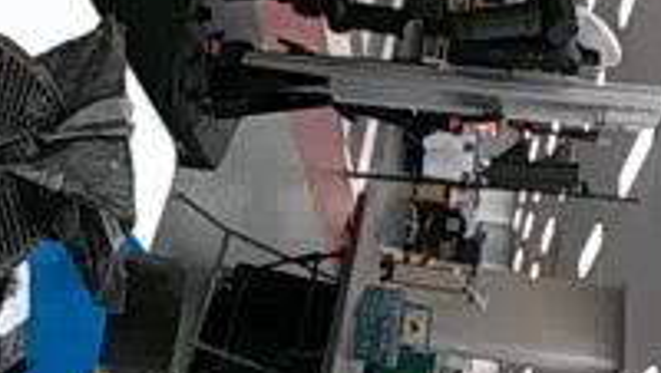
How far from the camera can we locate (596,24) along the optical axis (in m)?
1.92

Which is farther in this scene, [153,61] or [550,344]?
[550,344]

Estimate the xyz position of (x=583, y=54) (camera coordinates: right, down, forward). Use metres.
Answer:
(0.670, -0.355, 1.927)

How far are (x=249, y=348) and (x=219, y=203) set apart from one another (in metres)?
0.72

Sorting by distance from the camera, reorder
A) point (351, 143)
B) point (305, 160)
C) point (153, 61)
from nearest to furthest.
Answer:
point (153, 61) < point (305, 160) < point (351, 143)

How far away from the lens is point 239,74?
6.665 feet

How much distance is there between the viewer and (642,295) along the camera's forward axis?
20.201ft

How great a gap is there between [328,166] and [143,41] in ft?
11.91

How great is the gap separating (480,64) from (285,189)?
2.56m

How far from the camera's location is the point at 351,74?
1965 mm

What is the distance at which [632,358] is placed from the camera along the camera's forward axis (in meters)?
6.21

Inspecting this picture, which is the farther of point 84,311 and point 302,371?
point 302,371

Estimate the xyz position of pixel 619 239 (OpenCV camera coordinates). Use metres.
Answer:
(2.818, 0.509, 7.175)

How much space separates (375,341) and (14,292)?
2195 millimetres

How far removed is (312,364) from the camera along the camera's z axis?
274.4 centimetres

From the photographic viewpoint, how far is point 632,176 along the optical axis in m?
6.73

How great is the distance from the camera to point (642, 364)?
5884 millimetres

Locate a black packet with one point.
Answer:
(94, 133)
